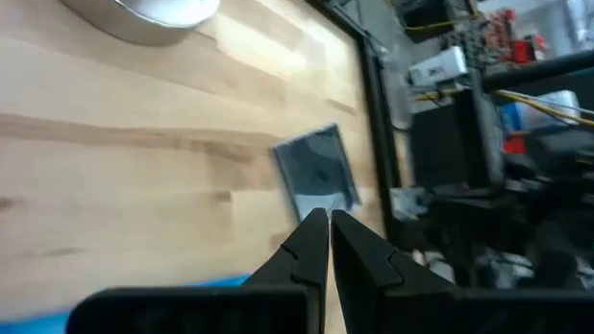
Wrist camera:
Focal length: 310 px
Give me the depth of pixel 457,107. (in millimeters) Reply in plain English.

Pixel 457,107 appears at a camera distance of 800 mm.

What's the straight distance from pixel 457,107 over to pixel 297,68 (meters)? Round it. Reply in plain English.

A straight line from pixel 457,107 to pixel 297,68 would be 0.58 m long.

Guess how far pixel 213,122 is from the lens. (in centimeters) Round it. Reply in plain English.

Along the camera's viewing axis, pixel 213,122 is 28 cm out.

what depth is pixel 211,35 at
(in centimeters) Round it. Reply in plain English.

Measured from the camera, pixel 211,35 is 29 cm away.

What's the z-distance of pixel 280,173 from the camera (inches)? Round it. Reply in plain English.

Pixel 280,173 has a depth from the camera of 13 in.

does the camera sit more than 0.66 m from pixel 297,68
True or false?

False

